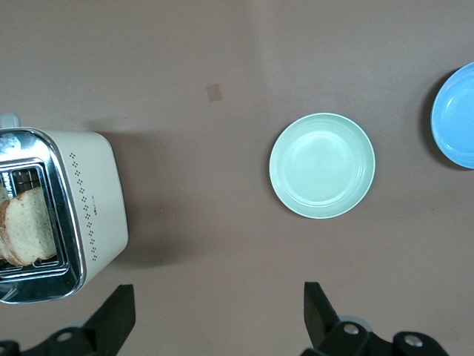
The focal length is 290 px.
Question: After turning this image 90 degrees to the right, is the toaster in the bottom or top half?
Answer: top

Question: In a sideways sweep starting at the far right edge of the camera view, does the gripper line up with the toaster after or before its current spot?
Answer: after

